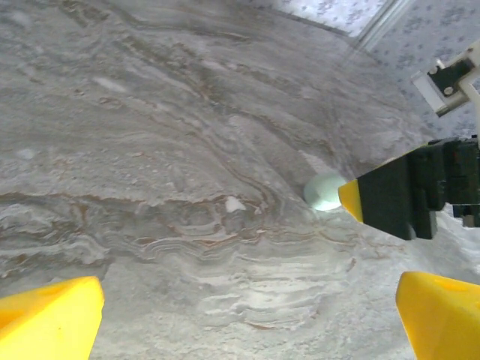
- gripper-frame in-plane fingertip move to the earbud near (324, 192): 9cm to the right, then 8cm down
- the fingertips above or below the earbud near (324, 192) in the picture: below
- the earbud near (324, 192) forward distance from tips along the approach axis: 23cm
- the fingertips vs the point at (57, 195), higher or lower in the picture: lower
